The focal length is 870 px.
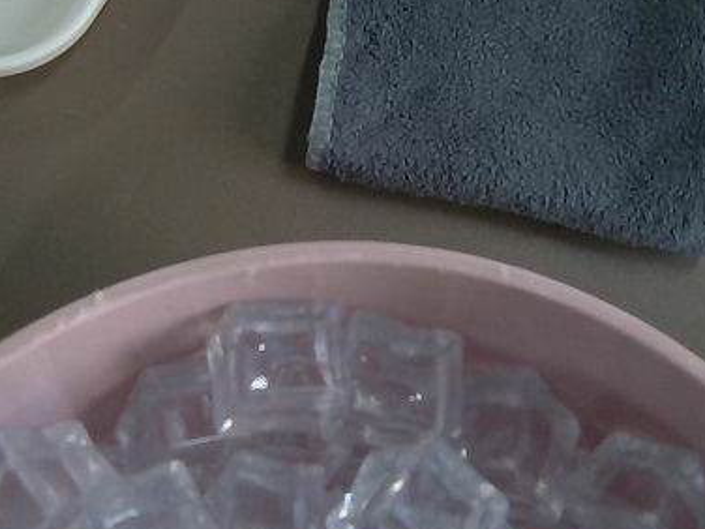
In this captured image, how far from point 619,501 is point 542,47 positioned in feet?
0.44

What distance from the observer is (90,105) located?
0.807 ft

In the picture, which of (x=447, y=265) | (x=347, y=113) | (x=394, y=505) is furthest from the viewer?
(x=347, y=113)

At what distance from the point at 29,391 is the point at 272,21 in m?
0.15

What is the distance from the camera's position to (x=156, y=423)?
0.564ft

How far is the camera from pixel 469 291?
15.5cm

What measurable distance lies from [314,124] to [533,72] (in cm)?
6.8

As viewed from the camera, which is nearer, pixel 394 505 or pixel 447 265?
pixel 447 265

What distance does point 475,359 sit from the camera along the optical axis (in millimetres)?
181

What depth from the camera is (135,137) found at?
24.6 centimetres

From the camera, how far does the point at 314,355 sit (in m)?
0.17

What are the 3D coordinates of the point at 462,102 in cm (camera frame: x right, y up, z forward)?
(3.2, 4.7, 24.7)

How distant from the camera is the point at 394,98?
245 millimetres

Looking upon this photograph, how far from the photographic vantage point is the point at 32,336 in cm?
13.6

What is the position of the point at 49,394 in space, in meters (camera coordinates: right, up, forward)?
(-0.054, -0.023, 0.155)

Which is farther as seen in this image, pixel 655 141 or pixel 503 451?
pixel 655 141

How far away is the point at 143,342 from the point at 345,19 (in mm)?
129

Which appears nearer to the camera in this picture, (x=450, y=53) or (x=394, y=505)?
(x=394, y=505)

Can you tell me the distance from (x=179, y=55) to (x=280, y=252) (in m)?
0.13

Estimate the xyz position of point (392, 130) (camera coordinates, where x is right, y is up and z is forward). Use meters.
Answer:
(0.011, 0.038, 0.242)

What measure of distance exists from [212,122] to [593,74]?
113 millimetres

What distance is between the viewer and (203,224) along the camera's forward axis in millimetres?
243

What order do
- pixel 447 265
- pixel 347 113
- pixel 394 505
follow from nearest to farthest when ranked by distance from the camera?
pixel 447 265 → pixel 394 505 → pixel 347 113
